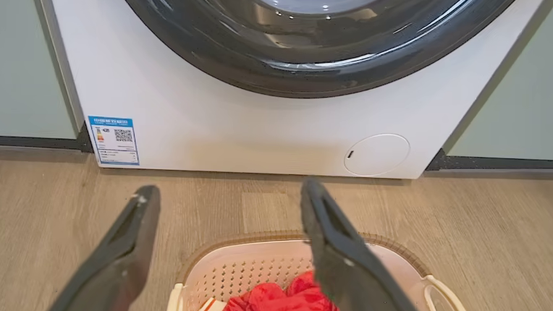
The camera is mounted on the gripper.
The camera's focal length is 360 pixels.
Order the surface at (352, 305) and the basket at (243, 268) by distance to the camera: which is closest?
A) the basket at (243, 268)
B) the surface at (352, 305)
B
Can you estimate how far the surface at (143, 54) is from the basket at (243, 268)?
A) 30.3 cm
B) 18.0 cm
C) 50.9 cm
A
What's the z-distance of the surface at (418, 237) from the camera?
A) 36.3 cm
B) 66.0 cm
B
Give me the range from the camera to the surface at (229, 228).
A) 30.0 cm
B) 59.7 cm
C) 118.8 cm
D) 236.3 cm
B
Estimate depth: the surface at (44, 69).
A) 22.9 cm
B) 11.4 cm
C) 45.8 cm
C
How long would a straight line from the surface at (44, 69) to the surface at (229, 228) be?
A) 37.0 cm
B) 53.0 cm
A
